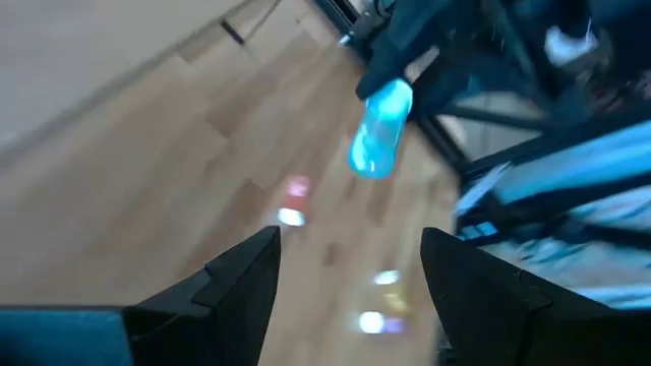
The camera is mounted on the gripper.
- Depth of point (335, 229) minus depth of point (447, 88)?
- around 24.6 centimetres
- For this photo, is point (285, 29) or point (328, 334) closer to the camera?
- point (328, 334)
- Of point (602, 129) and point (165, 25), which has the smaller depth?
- point (165, 25)
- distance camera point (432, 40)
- around 20.2 centimetres
